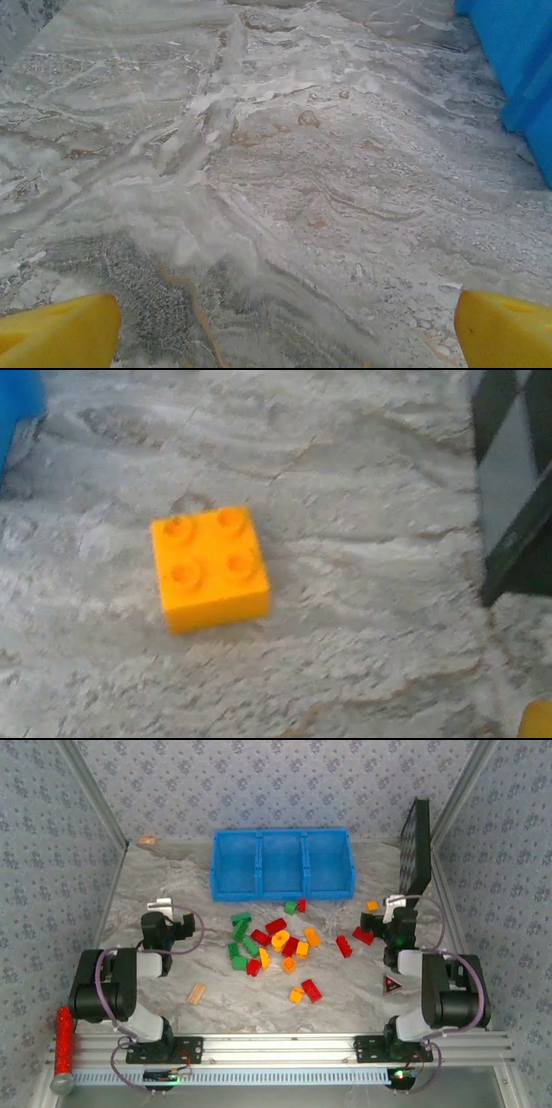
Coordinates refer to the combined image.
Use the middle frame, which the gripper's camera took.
claw tip to the square orange four-stud brick seen at 212,564 distance: 7 centimetres.
